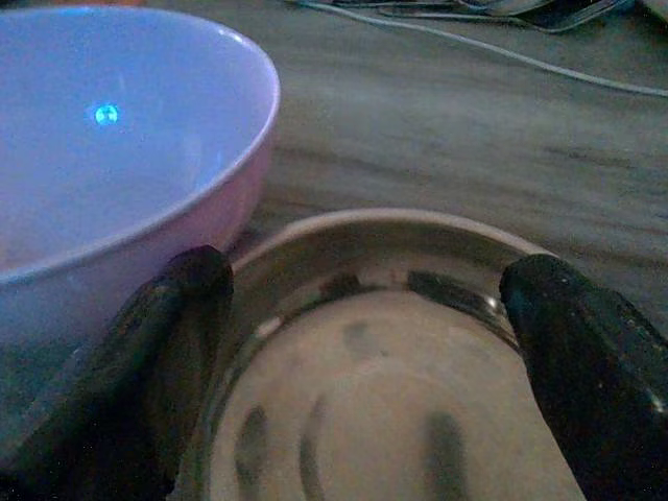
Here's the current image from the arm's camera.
Distance of the steel bowl at pixel (385, 418) from camera < 300 millimeters? Yes.
Estimate the depth separation of the surface at (126, 199) relative to the surface at (303, 445). I need it in mm. Tell me briefly. Looks like 54 millimeters.
What's the camera depth reading for the surface at (304, 287)? I need it in mm. Answer in a sentence. That's 144 millimeters.
Depth reading at the surface at (315, 236)? I need it in mm. Answer in a sentence. The surface at (315, 236) sits about 142 millimeters away.
What's the camera depth reading for the surface at (389, 189)? I need it in mm. Tell me briefly. 194 millimeters.
Tell me the distance from the viewpoint to the surface at (88, 146). I need it in mm. Tell me briefly. Approximately 173 millimeters.
